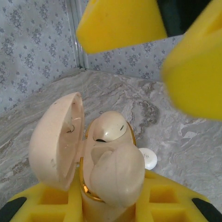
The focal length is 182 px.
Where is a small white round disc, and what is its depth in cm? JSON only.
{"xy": [148, 158], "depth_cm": 35.2}
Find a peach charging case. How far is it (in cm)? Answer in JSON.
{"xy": [54, 143], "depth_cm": 6.1}
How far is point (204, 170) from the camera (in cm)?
34.4
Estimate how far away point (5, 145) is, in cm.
43.5
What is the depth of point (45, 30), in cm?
63.9
